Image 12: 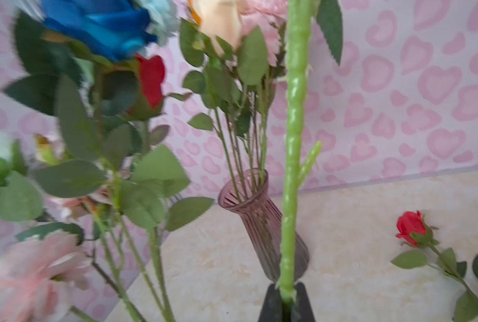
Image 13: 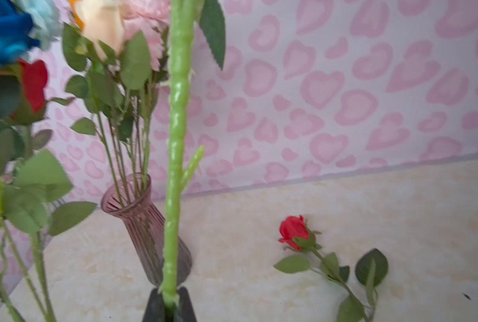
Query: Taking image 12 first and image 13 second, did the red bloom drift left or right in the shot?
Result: left
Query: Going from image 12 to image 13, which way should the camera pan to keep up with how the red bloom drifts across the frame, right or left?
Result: left
